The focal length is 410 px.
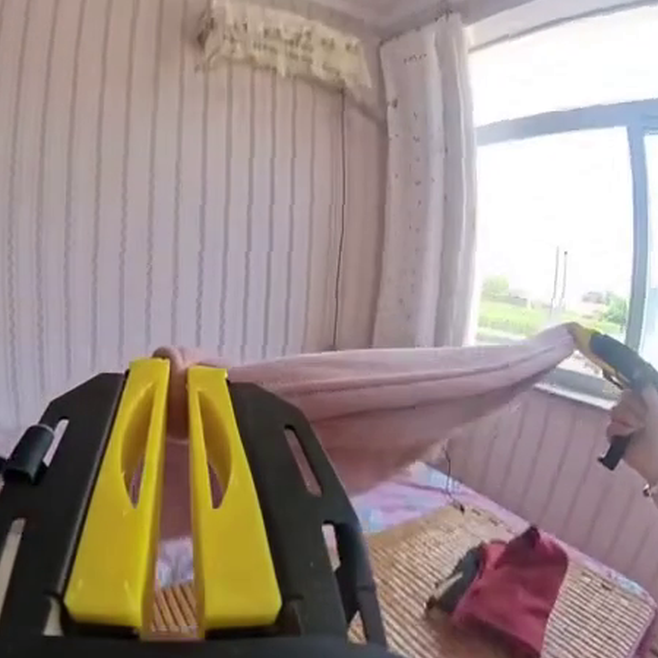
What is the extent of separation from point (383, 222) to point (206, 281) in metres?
1.605

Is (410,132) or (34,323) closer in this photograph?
(34,323)

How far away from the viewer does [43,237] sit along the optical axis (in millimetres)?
1896

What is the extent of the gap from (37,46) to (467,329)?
3273mm

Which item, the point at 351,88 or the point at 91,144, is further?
the point at 351,88

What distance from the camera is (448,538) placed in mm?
1659

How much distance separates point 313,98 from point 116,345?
7.460 feet

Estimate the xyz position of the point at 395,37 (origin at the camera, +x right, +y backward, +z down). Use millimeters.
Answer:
(744, -3107, -2427)

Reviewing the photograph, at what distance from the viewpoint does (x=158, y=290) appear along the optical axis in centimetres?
237.6

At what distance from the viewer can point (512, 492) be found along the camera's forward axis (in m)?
2.563

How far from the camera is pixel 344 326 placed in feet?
10.927

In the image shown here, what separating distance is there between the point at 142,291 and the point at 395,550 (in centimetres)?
196.3

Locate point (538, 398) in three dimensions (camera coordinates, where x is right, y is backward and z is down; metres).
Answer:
(1.365, -2.540, 0.404)

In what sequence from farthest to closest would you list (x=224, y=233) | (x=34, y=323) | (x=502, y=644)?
(x=224, y=233) > (x=34, y=323) > (x=502, y=644)

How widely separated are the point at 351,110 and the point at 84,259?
2.325 metres

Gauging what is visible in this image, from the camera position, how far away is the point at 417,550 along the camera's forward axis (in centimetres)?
155.4

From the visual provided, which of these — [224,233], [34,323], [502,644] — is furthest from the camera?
[224,233]

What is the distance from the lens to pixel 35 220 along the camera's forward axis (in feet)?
6.084

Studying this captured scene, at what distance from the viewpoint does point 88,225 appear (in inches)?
80.73

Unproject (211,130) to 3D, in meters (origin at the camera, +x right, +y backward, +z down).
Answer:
(-0.679, -2.428, -1.291)

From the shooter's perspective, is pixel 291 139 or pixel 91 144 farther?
pixel 291 139

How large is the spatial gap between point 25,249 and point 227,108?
5.182ft

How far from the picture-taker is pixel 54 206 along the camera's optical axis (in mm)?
1912
